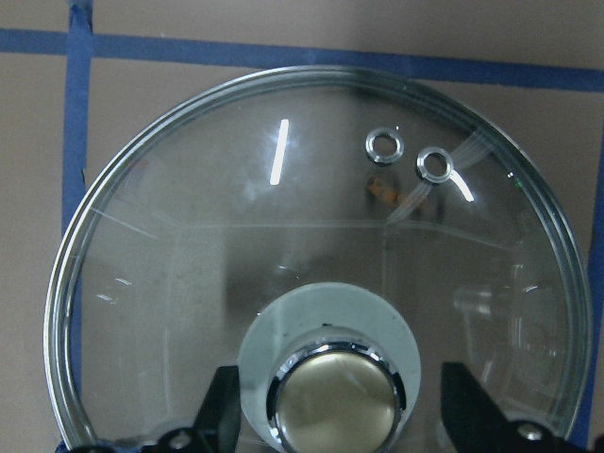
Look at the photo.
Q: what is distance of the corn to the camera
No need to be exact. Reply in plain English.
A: No corn in view, so I can't say.
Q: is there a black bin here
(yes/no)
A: No.
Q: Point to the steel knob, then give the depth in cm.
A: (x=332, y=397), 14 centimeters
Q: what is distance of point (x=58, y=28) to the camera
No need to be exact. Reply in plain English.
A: The camera is 19 centimeters from point (x=58, y=28).
